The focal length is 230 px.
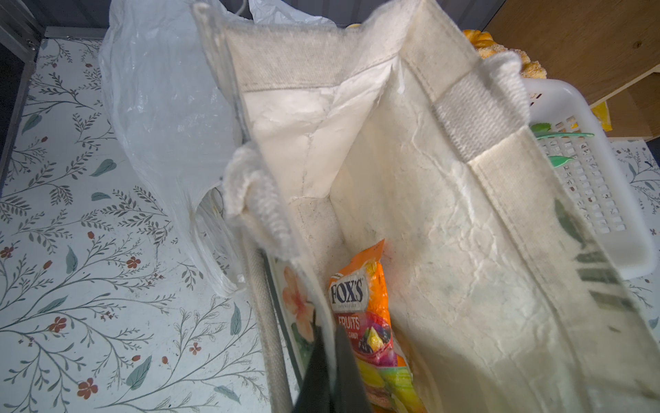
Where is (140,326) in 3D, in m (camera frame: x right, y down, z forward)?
(-0.226, 0.133, 0.275)

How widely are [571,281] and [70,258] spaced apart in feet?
1.529

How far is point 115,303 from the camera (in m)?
0.278

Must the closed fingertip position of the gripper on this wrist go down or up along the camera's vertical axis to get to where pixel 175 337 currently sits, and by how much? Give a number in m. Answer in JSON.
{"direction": "down", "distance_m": 0.095}

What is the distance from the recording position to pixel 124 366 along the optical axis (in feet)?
0.861

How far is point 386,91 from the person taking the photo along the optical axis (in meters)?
0.148

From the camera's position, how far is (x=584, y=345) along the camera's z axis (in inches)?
4.22

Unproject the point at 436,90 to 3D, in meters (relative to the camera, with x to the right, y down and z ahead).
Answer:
(0.057, -0.059, 0.125)

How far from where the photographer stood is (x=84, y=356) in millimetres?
260

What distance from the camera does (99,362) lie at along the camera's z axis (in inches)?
10.24

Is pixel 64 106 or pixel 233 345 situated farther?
pixel 64 106

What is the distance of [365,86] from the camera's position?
13.9cm

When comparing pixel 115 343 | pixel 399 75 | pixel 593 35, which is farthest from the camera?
pixel 593 35

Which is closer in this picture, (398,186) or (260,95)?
(260,95)

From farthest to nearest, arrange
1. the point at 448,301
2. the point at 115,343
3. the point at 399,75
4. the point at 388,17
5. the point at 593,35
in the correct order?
1. the point at 593,35
2. the point at 115,343
3. the point at 448,301
4. the point at 399,75
5. the point at 388,17

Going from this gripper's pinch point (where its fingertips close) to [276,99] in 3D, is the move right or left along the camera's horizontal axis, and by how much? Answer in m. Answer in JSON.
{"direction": "left", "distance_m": 0.026}

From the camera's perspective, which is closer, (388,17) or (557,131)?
(388,17)

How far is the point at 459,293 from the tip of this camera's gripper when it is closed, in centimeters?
10.6

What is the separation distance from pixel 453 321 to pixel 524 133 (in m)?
0.123

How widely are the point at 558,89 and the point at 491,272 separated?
380mm

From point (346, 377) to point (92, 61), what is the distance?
54.1 centimetres

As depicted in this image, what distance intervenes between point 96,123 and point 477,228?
1.589ft

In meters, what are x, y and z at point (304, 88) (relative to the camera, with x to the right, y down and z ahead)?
(-0.013, -0.057, 0.120)

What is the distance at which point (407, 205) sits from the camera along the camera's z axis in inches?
6.70

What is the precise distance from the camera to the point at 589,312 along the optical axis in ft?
0.340

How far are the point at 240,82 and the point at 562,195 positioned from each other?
148mm

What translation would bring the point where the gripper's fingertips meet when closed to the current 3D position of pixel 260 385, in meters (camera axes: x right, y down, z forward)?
(-0.083, 0.148, 0.181)
